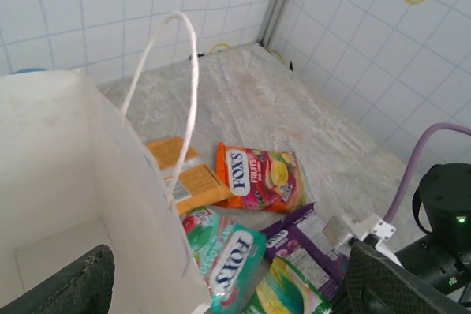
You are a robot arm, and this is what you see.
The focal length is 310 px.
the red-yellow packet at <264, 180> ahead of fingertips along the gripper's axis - 39 centimeters.
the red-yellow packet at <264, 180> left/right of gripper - Right.
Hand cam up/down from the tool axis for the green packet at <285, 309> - Down.
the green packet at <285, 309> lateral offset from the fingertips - 7 centimeters right.
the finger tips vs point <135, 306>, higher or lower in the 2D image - Higher.
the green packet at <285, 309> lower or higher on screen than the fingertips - Lower.
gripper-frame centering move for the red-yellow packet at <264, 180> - 6 centimeters right; 21 centimeters down.
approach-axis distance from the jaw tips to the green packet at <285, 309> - 16 centimeters.
